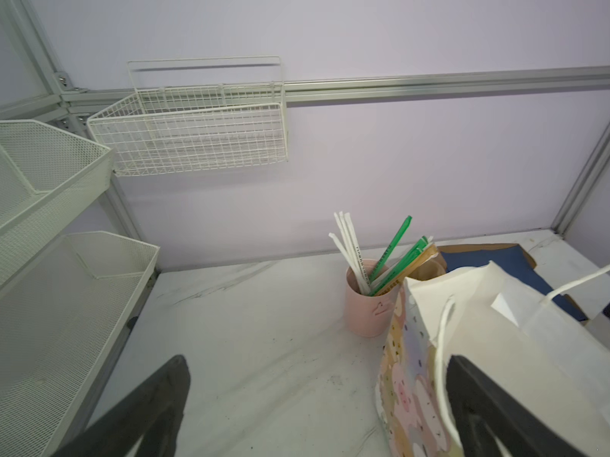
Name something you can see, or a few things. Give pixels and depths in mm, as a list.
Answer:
- pink mug (365, 312): 472 mm
- bag (496, 336): 286 mm

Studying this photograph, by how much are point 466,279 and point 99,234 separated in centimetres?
55.2

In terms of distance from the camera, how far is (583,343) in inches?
8.47

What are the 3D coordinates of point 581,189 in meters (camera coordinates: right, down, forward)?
(0.763, -0.101, 0.660)

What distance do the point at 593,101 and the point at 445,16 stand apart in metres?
0.43

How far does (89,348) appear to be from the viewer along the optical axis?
39.9cm

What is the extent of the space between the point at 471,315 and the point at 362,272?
0.727ft

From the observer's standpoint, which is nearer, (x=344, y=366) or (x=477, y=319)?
(x=477, y=319)

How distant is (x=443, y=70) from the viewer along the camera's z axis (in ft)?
1.63

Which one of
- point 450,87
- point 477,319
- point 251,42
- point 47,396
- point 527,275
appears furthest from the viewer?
point 527,275

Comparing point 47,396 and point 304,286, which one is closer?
point 47,396

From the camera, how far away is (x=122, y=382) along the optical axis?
48.6 centimetres

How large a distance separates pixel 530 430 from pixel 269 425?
0.44 m

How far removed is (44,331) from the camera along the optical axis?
403 mm

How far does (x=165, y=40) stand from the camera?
1.483 ft

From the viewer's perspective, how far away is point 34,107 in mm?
419

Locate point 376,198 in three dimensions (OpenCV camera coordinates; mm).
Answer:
(185, -74, 654)

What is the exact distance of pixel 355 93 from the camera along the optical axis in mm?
494
